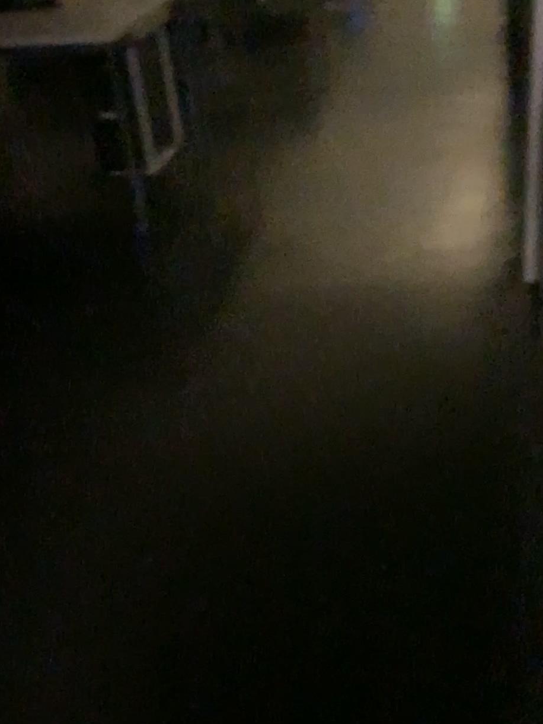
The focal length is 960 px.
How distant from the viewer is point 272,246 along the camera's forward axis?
133 inches

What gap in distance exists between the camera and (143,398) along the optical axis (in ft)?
8.48

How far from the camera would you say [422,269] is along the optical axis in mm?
3095

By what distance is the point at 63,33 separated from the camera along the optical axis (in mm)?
3403

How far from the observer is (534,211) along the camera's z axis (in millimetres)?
3209

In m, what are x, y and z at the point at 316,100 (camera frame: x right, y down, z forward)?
(0.23, -1.32, 4.79)

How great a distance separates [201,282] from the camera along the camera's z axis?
10.4 ft

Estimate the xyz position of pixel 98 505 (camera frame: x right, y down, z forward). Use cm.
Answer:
(-39, 33, 222)

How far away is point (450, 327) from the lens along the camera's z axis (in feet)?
9.06

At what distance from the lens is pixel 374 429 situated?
7.75 feet

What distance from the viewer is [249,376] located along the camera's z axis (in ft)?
8.62

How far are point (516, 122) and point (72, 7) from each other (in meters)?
1.96

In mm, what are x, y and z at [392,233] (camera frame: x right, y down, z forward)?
(426, -452, 3360)
